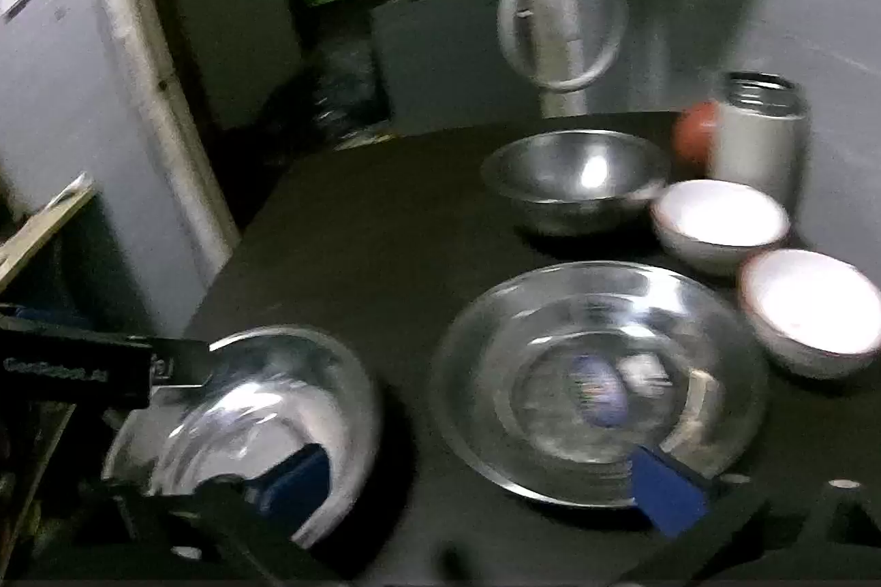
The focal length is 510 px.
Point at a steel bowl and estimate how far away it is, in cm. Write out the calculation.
Pixel: (570, 182)
Edges: (485, 182), (666, 182)
Apparent size = 666 - 485 = 181 px
Physical size ~ 12.3 cm
Distance from the camera = focal length * physical size / apparent size = 510 * 12.3 / 181 = 34.7 cm
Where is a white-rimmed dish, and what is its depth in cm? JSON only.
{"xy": [813, 308], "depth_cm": 25.4}
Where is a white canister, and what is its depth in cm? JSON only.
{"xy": [760, 109], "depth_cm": 29.3}
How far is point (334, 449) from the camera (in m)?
0.238
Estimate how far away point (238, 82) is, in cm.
155.7
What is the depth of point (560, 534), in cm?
20.2
